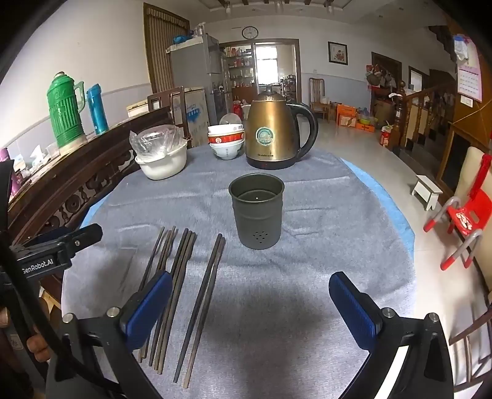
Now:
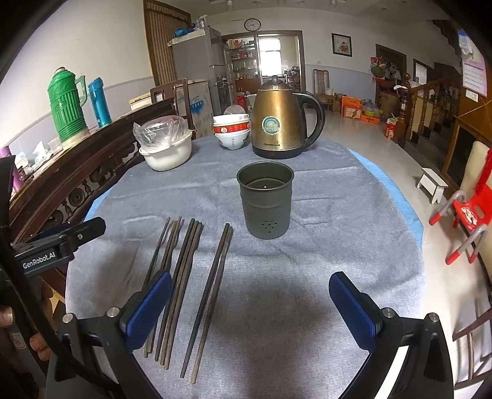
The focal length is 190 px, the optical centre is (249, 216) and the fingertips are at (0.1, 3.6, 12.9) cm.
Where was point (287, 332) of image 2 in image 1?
[277, 340]
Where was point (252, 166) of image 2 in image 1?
[244, 178]
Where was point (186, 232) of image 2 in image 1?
[180, 242]
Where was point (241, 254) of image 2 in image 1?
[233, 264]
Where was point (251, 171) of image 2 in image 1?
[243, 183]
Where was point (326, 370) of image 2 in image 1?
[316, 376]
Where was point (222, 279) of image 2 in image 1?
[214, 288]
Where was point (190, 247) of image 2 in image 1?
[183, 257]
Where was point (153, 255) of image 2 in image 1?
[147, 264]
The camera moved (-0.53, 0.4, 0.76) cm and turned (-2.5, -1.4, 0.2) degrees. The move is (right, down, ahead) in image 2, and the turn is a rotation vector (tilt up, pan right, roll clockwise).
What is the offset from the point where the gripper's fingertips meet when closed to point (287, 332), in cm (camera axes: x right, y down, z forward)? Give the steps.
In image 1: (277, 340)
Lens distortion: too large to triangulate
Depth ≈ 18.7 cm
Right of the camera ≈ 4.5 cm
Down from the camera ≈ 13.6 cm
Offset = (right, down, depth) − fingertips = (4.5, 13.6, 18.7) − (0.1, 3.6, 12.9) = (4.4, 10.0, 5.8) cm
Would the fingertips close on that exact spot? no
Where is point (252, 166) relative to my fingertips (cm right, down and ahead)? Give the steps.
In image 1: (244, 178)
Lens distortion: small
Without the rotation = (244, 178) rotated by (2.5, 1.4, -0.2) degrees = (248, 169)
Shift in x = 248 − 252 = -4 px, too small to triangulate
Depth ≈ 28.1 cm
Right of the camera = (x − centre x) × depth / focal length = (252 − 249) × 28.1 / 190 = 0.4 cm
Down from the camera = (y − centre y) × depth / focal length = (166 − 216) × 28.1 / 190 = -7.4 cm
Offset = (right, down, depth) − fingertips = (0.4, -7.4, 28.1) − (0.1, 3.6, 12.9) = (0.3, -11.0, 15.2) cm
Would the fingertips close on that exact spot? no
